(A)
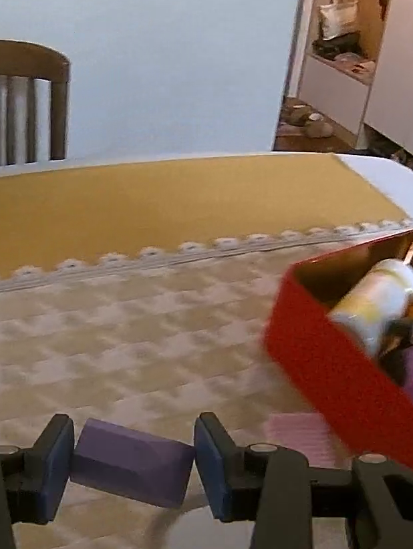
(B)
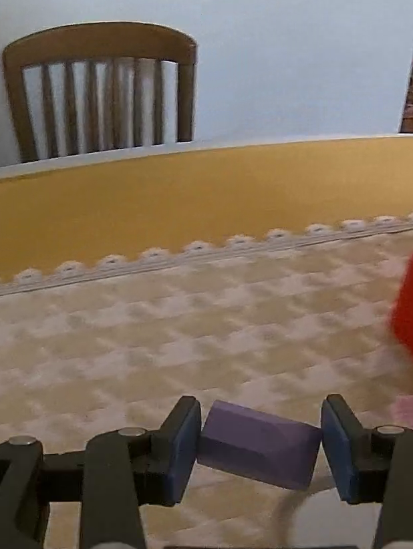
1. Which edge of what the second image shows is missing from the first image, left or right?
left
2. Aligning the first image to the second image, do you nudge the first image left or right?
right
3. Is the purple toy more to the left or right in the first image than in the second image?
left
